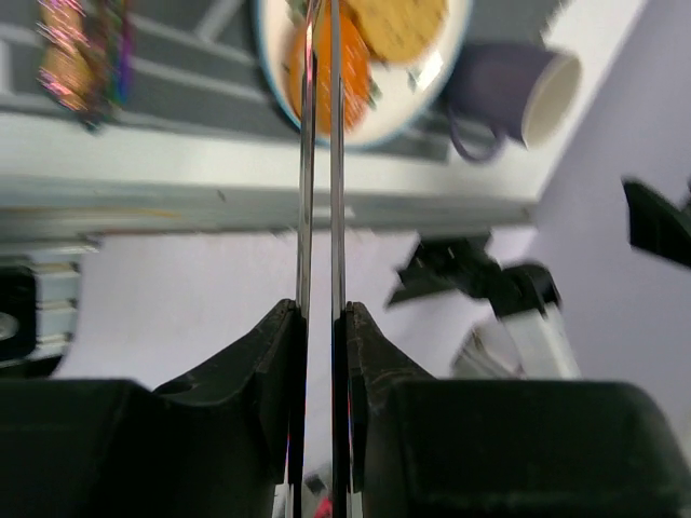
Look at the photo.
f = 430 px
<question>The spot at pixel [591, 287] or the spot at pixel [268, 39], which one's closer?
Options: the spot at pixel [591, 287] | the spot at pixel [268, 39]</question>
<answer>the spot at pixel [268, 39]</answer>
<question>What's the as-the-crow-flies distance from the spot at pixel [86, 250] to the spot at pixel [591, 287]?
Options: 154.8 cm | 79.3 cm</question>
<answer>79.3 cm</answer>
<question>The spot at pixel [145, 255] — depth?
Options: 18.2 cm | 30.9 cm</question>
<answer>30.9 cm</answer>
